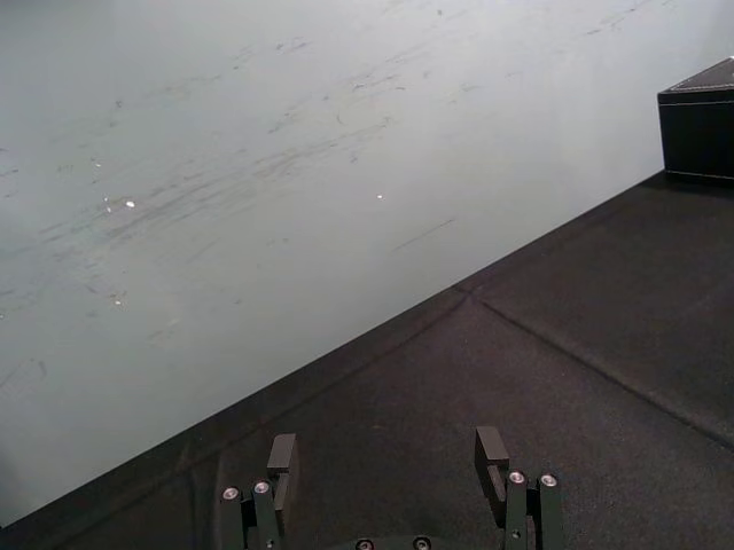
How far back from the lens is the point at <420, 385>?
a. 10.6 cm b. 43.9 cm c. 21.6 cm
b. 43.9 cm
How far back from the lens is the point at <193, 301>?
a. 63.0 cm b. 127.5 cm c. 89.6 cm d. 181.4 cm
a. 63.0 cm
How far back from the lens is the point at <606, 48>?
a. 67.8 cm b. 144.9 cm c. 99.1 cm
a. 67.8 cm
